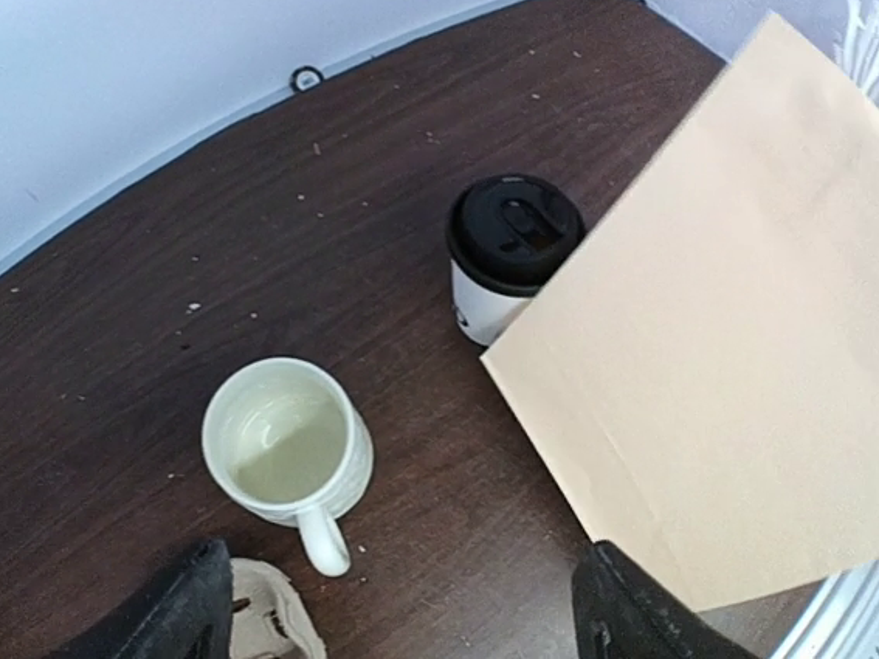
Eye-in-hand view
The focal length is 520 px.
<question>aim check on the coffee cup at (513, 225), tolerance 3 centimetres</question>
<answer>no</answer>
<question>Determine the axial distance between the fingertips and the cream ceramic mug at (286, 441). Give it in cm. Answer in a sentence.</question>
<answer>The cream ceramic mug at (286, 441) lies ahead of the gripper tips, along the gripper axis, by 22.2 centimetres.</answer>
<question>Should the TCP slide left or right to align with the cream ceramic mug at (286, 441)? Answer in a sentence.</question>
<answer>With the gripper as reference, the cream ceramic mug at (286, 441) sits to the left.</answer>
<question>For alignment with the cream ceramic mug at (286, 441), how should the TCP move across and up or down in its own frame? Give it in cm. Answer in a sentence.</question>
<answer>The in-plane displacement from the gripper axis to the cream ceramic mug at (286, 441) amounts to 8.4 centimetres to the left and 15.2 centimetres down.</answer>
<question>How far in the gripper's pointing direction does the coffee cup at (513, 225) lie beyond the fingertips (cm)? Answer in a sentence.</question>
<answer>Along the gripper's pointing direction, the coffee cup at (513, 225) lies ahead of the fingertips by 23.4 centimetres.</answer>
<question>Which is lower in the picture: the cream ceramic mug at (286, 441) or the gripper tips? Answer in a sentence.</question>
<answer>The gripper tips are lower in the picture.</answer>
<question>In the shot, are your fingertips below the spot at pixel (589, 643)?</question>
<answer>No.</answer>
